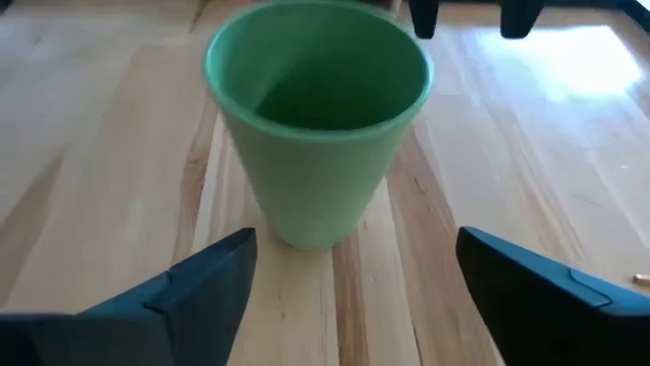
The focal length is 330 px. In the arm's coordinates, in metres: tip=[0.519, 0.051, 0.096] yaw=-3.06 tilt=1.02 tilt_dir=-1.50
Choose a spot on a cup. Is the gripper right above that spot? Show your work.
Cup: at (317, 142)
Going straight down, the gripper lands at: (344, 323)
Error right in the picture ≈ -0.016 m
Error up in the picture ≈ 0.022 m
Picture right, in the arm's axes = (cos(yaw), sin(yaw)) = (cos(-3.06), sin(-3.06)) = (-0.997, -0.082)
Picture up, in the arm's axes = (-sin(yaw), cos(yaw)) = (0.082, -0.997)
Move = error right * picture right + error up * picture up = -0.016 * (-0.997, -0.082) + 0.022 * (0.082, -0.997) = (0.018, -0.021) m
New position = tip + move = (0.519, 0.051) + (0.018, -0.021) = (0.537, 0.030) m
Length of the move = sqrt(0.018^2 + (-0.021)^2) = 0.028 m
Lined up (within 0.02 m)? 0.028 >= 0.02, so no
